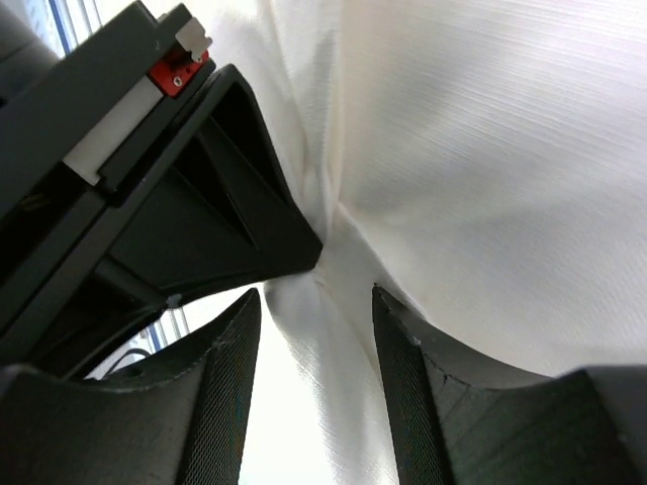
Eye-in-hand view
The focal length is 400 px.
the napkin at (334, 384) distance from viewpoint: 186 millimeters.
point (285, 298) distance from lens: 190 millimeters.
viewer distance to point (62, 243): 66 millimeters.
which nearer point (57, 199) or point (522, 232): Point (57, 199).
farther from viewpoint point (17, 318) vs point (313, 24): Point (313, 24).
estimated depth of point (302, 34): 147 millimeters.
